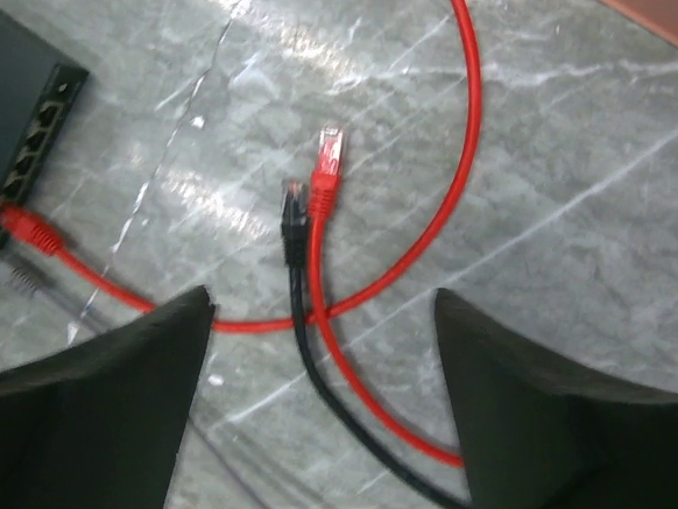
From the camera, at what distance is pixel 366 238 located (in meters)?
0.234

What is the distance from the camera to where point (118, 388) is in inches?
3.43

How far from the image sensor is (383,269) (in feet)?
0.777

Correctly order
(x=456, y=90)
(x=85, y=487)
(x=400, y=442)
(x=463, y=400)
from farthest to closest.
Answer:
1. (x=400, y=442)
2. (x=456, y=90)
3. (x=463, y=400)
4. (x=85, y=487)

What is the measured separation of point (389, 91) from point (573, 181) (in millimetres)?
98

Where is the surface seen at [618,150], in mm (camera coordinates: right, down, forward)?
(130, -48, 212)

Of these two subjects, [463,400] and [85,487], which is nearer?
[85,487]

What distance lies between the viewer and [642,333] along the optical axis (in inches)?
9.08

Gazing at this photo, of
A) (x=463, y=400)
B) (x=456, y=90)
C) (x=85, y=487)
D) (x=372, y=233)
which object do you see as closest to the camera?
(x=85, y=487)

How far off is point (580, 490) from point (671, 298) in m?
0.208

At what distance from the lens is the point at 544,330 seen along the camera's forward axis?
0.235 metres

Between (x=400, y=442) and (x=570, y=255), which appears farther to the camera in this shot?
(x=400, y=442)

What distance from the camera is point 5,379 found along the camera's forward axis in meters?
0.076

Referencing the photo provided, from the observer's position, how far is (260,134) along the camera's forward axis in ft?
0.745

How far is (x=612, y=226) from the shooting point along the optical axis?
0.220 metres

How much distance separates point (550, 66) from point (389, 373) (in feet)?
0.560

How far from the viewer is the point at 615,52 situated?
202 millimetres

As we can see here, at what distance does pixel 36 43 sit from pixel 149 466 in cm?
20.5

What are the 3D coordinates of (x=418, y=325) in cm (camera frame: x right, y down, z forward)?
(4.2, 3.7, 24.2)

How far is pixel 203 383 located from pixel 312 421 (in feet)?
0.216

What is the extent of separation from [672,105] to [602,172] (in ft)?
0.134

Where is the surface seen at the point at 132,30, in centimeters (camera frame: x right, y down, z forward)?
(-10.2, -11.1, 22.2)

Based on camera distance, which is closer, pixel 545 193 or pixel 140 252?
pixel 545 193
